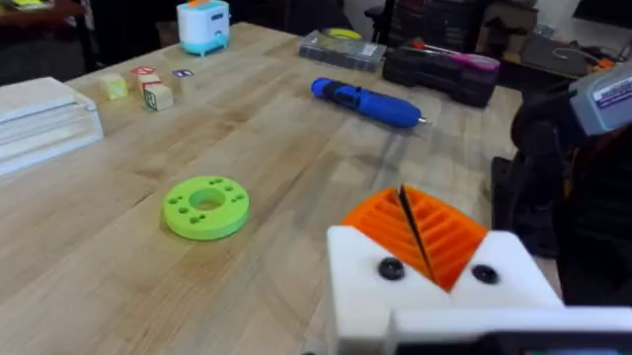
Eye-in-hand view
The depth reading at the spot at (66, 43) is 301.4 cm.
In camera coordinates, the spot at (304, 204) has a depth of 43.2 cm.
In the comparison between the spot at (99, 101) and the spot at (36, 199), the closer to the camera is the spot at (36, 199).
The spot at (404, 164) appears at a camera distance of 53.2 cm.
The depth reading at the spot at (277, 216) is 40.9 cm.
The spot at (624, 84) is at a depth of 33.8 cm.
